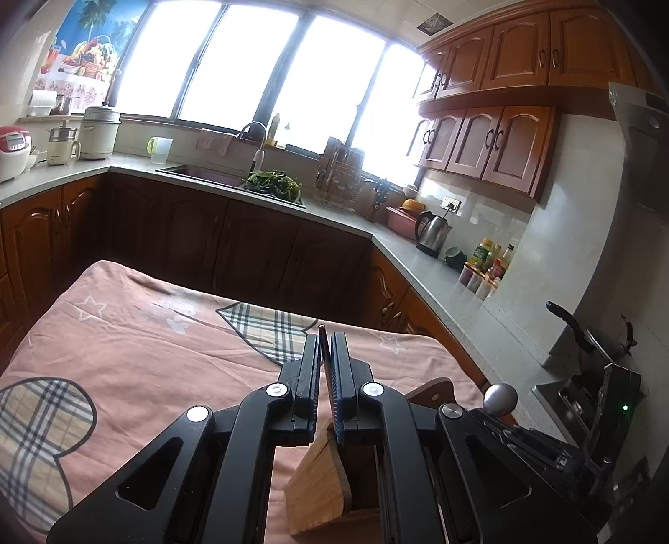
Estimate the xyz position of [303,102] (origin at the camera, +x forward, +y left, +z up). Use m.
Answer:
(1.570, 0.135, 1.243)

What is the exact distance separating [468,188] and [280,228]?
1.168 meters

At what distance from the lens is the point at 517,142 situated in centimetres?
73.1

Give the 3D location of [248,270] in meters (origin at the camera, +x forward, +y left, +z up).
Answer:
(1.266, 0.371, 0.021)

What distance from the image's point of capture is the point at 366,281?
1205 millimetres

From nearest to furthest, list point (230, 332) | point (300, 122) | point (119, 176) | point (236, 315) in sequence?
1. point (230, 332)
2. point (236, 315)
3. point (119, 176)
4. point (300, 122)

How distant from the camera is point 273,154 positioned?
1.514 meters

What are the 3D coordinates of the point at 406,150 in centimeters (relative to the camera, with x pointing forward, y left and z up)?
(164.9, -61.0, 89.9)

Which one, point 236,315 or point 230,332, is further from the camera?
point 236,315

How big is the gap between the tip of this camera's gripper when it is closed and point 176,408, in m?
0.227

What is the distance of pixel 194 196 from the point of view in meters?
1.053

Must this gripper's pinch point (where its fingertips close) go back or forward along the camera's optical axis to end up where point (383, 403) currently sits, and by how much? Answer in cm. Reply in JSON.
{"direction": "back", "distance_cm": 5.6}

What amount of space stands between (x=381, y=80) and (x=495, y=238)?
1.469 metres

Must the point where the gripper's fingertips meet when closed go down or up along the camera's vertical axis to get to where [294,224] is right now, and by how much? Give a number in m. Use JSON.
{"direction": "up", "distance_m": 0.269}

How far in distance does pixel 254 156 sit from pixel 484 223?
1.380 m

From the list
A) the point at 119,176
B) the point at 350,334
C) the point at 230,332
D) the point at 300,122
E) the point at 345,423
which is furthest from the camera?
the point at 300,122

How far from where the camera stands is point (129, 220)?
1027 mm

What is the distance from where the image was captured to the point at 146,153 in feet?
4.410

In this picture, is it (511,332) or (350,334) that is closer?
(350,334)

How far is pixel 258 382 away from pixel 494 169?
3.749ft

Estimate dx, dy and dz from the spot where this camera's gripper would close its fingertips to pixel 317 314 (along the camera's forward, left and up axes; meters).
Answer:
(1.289, 0.024, -0.182)

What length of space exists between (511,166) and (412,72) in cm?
139.4

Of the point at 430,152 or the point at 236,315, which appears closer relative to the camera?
the point at 236,315

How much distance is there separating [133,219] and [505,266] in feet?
5.901

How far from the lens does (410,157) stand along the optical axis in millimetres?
1577

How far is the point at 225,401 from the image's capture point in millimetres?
271

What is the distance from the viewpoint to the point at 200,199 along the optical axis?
3.493ft
